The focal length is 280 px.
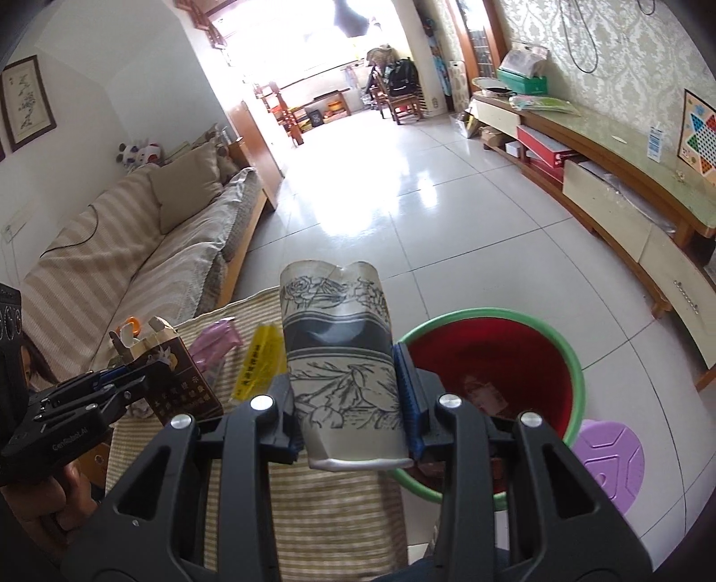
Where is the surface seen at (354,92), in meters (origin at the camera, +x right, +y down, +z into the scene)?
(-0.028, -3.025, 3.682)

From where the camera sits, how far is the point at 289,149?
2.964 m

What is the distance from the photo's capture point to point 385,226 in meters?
1.298

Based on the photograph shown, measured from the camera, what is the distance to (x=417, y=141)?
2.029 m

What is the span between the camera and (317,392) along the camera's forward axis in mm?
80

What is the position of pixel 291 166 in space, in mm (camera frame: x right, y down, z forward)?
(-686, -1203, 2667)

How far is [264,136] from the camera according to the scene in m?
2.178

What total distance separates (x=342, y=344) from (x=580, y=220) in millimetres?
1264

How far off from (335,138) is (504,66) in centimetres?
212.2

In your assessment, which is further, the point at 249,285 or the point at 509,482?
the point at 249,285

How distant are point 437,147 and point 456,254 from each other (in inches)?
47.65

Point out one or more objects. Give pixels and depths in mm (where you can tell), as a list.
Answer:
- purple disc (610,459)
- red liner (533,369): 300 mm
- crushed paper cup (341,361): 84 mm

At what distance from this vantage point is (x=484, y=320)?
0.331 metres

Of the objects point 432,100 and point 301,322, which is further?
point 432,100

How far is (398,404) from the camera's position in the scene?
84 millimetres

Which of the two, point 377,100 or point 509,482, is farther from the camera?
point 377,100

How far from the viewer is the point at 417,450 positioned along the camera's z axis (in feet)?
0.223

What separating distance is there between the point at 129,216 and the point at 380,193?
4.811 ft
